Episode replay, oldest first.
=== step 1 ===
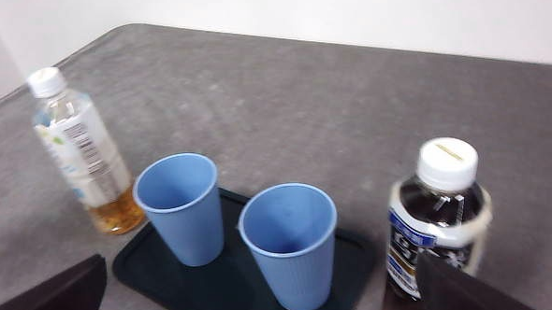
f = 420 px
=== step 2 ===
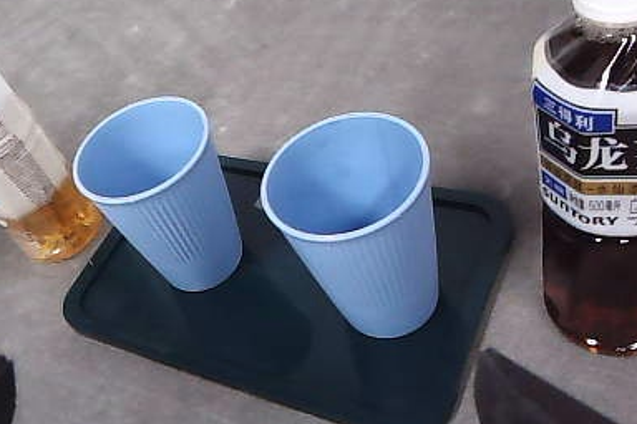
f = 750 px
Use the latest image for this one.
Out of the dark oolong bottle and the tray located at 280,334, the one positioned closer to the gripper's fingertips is the dark oolong bottle.
